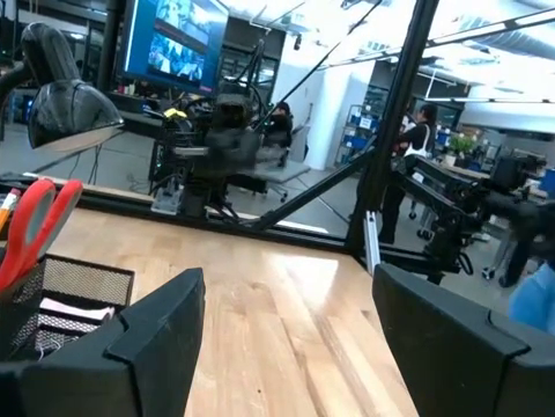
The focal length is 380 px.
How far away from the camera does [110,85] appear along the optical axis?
1256mm

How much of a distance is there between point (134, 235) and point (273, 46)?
482.2 centimetres

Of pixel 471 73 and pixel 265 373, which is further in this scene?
pixel 471 73

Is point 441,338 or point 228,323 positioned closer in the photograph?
point 441,338

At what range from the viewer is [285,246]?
2.524ft

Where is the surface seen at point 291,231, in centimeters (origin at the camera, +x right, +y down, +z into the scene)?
(3.0, 4.9, 82.3)

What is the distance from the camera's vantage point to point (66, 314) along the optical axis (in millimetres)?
372

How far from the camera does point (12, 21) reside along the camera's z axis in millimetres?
3930

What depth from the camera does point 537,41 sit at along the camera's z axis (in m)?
4.141

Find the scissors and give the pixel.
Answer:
[29,238]

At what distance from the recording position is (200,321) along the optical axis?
0.097 m

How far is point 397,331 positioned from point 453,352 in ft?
0.073

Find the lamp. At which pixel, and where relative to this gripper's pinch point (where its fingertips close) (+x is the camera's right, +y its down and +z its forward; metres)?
(69, 110), offset (-0.270, -0.146, 0.353)

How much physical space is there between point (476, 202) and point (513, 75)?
4.702 m

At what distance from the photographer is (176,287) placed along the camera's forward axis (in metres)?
0.087

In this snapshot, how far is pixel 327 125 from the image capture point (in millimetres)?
5099

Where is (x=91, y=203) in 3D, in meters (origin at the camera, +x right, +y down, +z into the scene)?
(-0.354, -0.010, 0.689)

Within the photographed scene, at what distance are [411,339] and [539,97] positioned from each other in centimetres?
556.4

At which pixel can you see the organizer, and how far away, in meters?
(82,290), 0.400 meters

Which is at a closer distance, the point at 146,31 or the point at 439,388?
the point at 439,388
